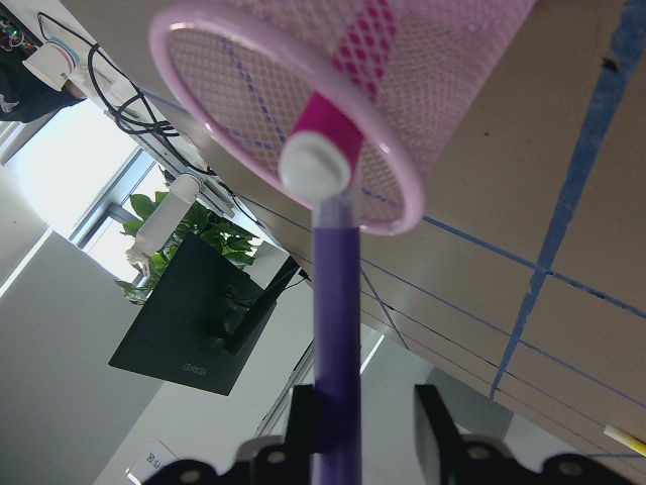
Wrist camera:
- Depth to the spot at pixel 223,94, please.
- 0.162m
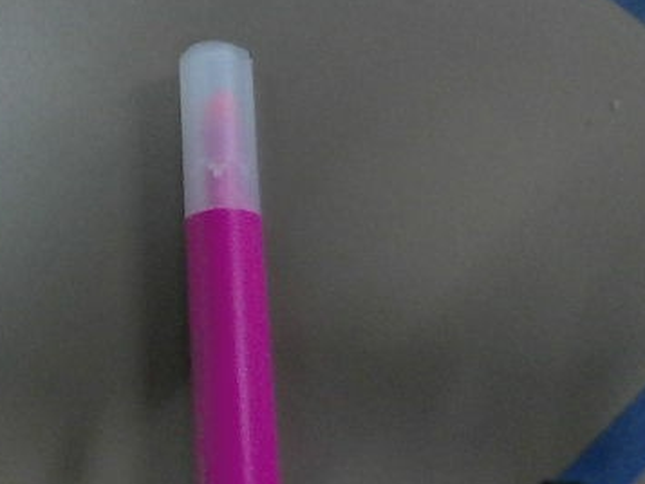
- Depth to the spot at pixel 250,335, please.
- 0.160m
